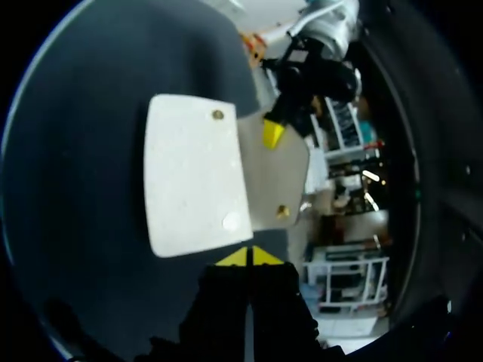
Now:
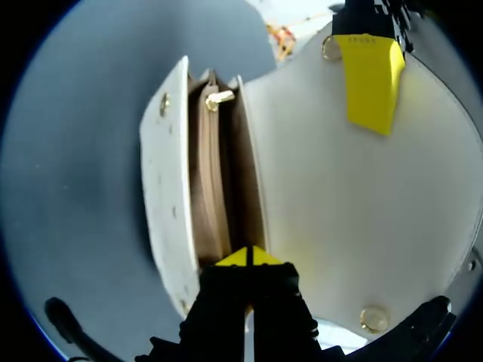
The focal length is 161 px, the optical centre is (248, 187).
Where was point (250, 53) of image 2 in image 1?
[230, 66]
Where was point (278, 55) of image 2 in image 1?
[250, 63]
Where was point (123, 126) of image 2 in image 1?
[144, 126]
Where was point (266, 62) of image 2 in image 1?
[243, 73]
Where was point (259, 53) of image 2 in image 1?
[238, 66]
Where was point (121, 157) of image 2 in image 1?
[144, 150]
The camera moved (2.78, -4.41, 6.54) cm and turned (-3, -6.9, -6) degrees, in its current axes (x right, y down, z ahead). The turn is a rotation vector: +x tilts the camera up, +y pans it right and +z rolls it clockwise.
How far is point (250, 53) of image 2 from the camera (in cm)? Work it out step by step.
Match in image 1: (230, 66)
Lens distortion: too large to triangulate
Depth by eye ≈ 33.5 cm
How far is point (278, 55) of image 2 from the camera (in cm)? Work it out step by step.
Match in image 1: (250, 63)
Lens distortion: too large to triangulate
Depth by eye ≈ 212.6 cm
